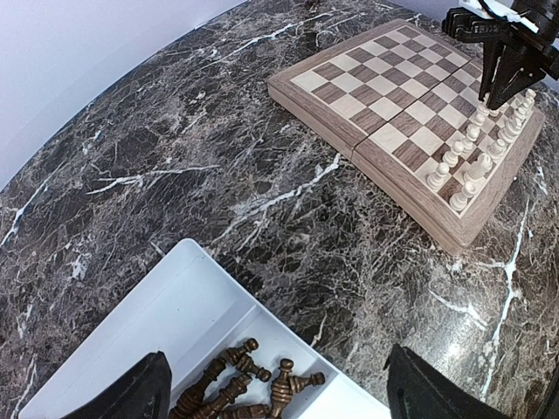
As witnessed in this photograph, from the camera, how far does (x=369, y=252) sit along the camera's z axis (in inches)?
10.15

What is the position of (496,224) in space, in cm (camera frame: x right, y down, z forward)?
(23.7, 1.5, 25.5)

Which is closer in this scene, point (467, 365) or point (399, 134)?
point (467, 365)

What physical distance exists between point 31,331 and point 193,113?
1.089 ft

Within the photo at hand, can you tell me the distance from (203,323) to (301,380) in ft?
0.312

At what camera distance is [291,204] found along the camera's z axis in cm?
28.7

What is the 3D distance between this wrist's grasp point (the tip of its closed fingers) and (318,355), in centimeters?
11.2

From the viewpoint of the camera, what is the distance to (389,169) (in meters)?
0.265

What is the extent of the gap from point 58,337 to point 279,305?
9.34 inches

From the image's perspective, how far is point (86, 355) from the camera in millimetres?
213

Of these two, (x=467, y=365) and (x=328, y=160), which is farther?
(x=328, y=160)

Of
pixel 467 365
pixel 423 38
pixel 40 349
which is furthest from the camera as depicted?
pixel 423 38

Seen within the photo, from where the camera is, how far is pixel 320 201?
0.286 metres

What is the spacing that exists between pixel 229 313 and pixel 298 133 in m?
0.205

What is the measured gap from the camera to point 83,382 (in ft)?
0.709

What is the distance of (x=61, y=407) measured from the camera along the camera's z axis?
203mm

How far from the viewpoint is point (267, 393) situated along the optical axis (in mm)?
209

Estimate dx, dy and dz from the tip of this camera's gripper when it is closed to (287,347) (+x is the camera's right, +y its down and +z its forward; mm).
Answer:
(10, 57, 133)

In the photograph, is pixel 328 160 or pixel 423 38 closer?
pixel 328 160

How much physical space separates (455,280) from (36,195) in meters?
0.514

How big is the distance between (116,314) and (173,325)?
51mm

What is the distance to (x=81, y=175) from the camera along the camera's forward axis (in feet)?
1.094

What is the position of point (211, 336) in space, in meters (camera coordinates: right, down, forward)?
(-0.051, 0.106, 0.234)

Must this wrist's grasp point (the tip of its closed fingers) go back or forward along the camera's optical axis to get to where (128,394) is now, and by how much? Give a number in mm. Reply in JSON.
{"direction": "back", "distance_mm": 28}

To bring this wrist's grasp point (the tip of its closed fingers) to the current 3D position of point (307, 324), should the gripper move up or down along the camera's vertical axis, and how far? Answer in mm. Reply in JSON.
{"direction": "down", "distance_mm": 40}

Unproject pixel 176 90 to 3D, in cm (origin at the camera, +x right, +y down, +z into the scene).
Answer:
(-13.4, -16.9, 38.6)

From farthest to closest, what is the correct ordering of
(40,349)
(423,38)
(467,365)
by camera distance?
(423,38) > (40,349) > (467,365)
